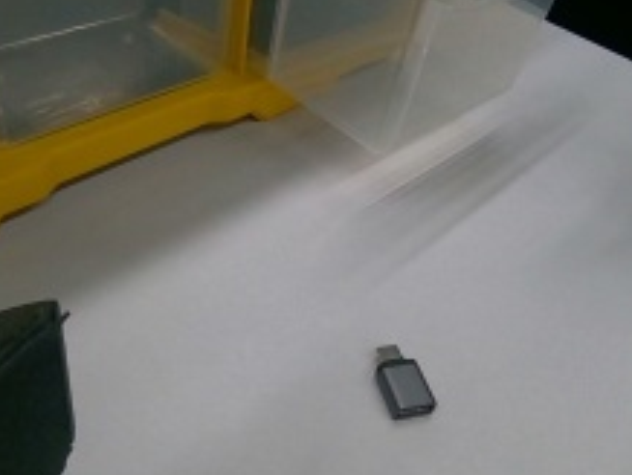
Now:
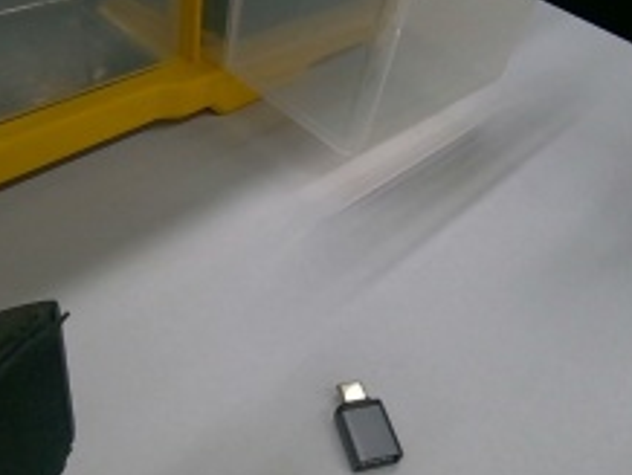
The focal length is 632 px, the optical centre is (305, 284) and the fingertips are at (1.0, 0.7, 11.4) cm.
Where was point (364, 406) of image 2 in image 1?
[401, 364]
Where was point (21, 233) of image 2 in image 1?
[93, 220]
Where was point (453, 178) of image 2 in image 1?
[471, 176]
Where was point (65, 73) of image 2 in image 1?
[126, 83]
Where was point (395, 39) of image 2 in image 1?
[423, 51]
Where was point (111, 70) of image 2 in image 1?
[167, 80]
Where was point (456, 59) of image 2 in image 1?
[470, 73]
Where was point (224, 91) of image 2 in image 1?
[265, 99]
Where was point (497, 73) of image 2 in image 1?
[507, 86]
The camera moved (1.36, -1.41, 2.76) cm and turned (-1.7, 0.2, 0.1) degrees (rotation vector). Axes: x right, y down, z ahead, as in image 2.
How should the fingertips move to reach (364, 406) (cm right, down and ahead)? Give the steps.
Match in image 1: (401, 364)
Lens distortion: small
Corrected for the turn = (401, 364) rotated by (1.7, -0.2, -0.1) degrees = (399, 345)
Disparity in y = 345 − 406 = -61 px
Pixels from centre = 345 − 284 = 61 px
Depth = (focal length × move down − pixels from centre × move ahead) ÷ disparity = (632 × (-1.41) − 61 × 2.76) ÷ (-61) = (-891.12 − 168.36) ÷ (-61) = -1059.48 ÷ (-61) = 17.4 cm
Right of the camera = (x − centre x) × depth ÷ focal length = (364 − 305) × 17.4 ÷ 632 = 1.6 cm
Down from the camera = (y − centre y) × depth ÷ focal length = (406 − 284) × 17.4 ÷ 632 = 3.4 cm
Offset = (right, down, depth) − fingertips = (1.6, 3.4, 17.4) − (1.0, 0.7, 11.4) = (0.6, 2.7, 6.0) cm
Would the fingertips close on that exact spot? no
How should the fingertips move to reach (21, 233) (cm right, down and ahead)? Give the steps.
Match in image 1: (93, 220)
Lens distortion: small
Corrected for the turn = (93, 220) rotated by (1.7, -0.2, -0.1) degrees = (90, 201)
Disparity in x = 90 − 21 = 69 px
Pixels from centre = 90 − 305 = -215 px
Depth = (focal length × move right − pixels from centre × move ahead) ÷ disparity = (632 × 1.36 − (-215) × 2.76) ÷ 69 = (859.52 − (-593.4)) ÷ 69 = 1452.92 ÷ 69 = 21.1 cm
Right of the camera = (x − centre x) × depth ÷ focal length = (21 − 305) × 21.1 ÷ 632 = -9.5 cm
Down from the camera = (y − centre y) × depth ÷ focal length = (233 − 284) × 21.1 ÷ 632 = -1.7 cm
Offset = (right, down, depth) − fingertips = (-9.5, -1.7, 21.1) − (1.0, 0.7, 11.4) = (-10.5, -2.4, 9.7) cm
Would the fingertips close on that exact spot? no
